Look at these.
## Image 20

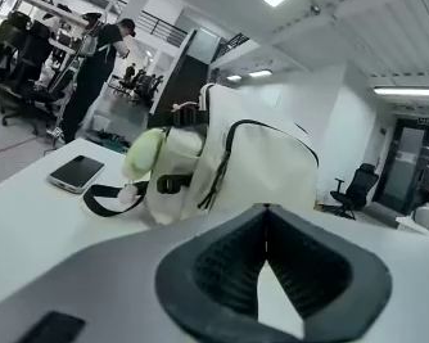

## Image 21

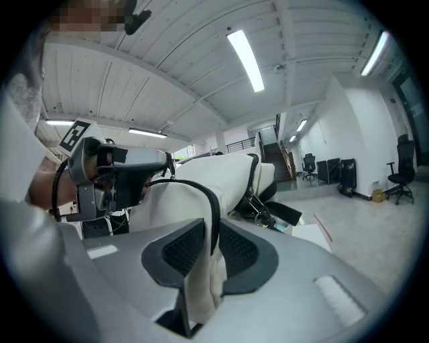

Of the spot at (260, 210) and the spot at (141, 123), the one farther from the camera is the spot at (141, 123).
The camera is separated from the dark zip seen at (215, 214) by 10.4cm.
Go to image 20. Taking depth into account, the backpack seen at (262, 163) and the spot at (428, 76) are 375.6cm apart.
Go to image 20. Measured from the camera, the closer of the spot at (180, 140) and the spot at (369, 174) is the spot at (180, 140).
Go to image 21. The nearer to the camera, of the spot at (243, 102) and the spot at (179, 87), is the spot at (179, 87).
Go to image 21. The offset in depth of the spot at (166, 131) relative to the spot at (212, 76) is 175.0cm.
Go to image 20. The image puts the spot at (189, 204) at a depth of 33.2cm.
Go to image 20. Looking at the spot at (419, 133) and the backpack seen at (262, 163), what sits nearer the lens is the backpack seen at (262, 163).
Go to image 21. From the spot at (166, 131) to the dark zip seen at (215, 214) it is 386.0cm.
